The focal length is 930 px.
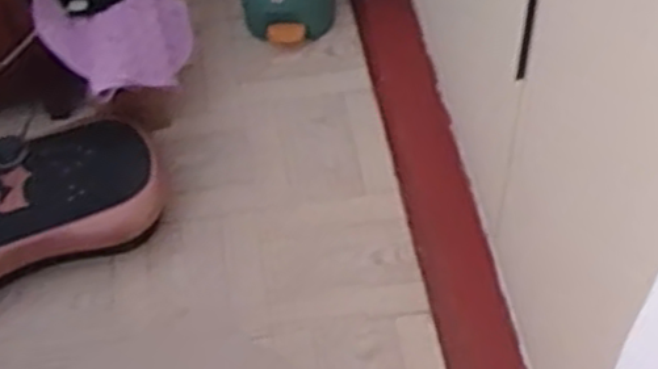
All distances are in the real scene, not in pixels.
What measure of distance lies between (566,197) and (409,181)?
1.536 ft

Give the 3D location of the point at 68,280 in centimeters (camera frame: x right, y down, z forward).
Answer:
(-51.6, 19.0, 181.9)

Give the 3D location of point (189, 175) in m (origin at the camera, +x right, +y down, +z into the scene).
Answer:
(-0.292, -0.019, 1.938)

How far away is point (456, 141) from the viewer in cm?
191.0

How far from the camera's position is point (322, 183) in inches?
76.09

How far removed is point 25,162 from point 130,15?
1.237ft

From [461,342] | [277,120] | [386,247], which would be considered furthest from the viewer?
[277,120]

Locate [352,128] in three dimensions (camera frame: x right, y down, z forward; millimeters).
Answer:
(51, -123, 2025)

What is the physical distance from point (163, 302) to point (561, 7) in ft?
3.128

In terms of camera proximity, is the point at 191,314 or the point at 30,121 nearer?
the point at 191,314

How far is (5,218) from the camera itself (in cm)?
180.8

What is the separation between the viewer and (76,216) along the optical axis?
1837 mm

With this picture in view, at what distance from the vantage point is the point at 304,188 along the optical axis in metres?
1.935

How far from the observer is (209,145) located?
200.2 centimetres

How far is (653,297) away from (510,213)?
31.43 inches

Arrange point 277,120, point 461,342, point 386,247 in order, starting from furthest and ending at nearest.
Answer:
point 277,120
point 386,247
point 461,342

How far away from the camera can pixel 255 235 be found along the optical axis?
187.2cm

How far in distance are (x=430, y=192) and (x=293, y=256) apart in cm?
31.1

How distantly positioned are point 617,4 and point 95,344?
3.680ft

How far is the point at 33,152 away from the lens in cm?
187.6

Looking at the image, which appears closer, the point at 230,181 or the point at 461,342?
the point at 461,342

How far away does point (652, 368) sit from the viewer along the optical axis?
826 millimetres
